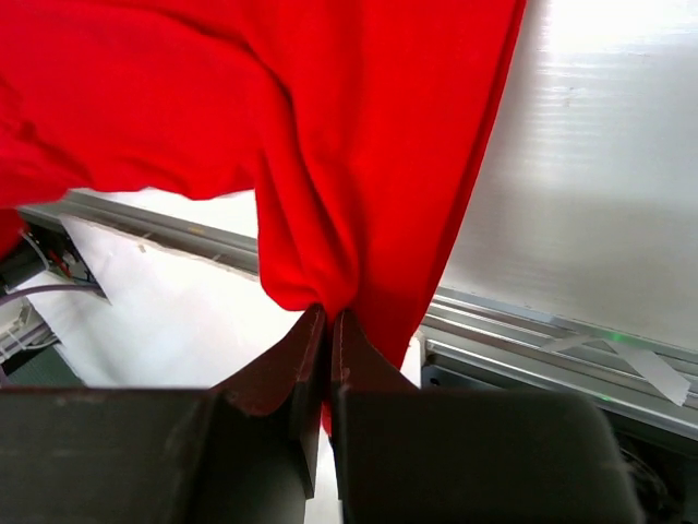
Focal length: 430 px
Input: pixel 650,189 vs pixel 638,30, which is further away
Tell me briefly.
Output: Measured from the camera, the farther of pixel 650,189 and pixel 638,30 is pixel 650,189.
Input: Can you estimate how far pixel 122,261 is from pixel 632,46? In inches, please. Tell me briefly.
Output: The Euclidean distance from pixel 632,46 to pixel 122,261 measures 17.5 inches.
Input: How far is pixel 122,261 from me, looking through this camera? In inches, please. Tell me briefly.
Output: From the viewpoint of this photo, pixel 122,261 is 17.1 inches away.
